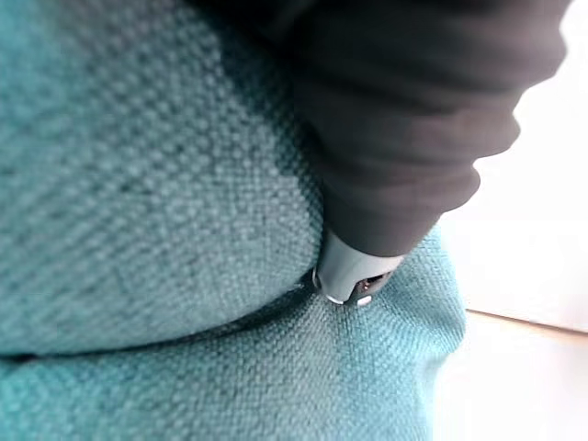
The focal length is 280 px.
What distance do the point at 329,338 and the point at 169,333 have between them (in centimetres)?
4.6

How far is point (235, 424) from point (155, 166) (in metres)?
0.06

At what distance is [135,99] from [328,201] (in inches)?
1.70

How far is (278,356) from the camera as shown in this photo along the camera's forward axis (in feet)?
0.24

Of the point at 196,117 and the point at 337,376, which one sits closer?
the point at 196,117

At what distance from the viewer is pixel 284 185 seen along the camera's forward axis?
6.4cm

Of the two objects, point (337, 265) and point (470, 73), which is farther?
point (337, 265)

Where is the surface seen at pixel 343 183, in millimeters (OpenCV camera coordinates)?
(10, -10, 62)

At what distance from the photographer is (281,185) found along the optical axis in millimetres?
63

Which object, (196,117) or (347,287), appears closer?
(196,117)

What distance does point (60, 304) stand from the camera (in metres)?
0.05

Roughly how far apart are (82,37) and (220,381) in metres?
0.07

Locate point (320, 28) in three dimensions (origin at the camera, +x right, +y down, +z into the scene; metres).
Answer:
(0.003, -0.035, 0.048)

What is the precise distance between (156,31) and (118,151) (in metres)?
0.02

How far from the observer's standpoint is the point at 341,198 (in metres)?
0.07

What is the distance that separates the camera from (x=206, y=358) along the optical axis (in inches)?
2.67

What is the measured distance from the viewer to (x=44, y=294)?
45mm

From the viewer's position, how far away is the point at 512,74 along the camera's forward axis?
4.5 cm

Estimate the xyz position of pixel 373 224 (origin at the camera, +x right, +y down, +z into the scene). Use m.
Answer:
(0.017, -0.001, 0.066)

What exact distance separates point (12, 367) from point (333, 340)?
0.07m

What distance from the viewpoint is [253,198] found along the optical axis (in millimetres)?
60
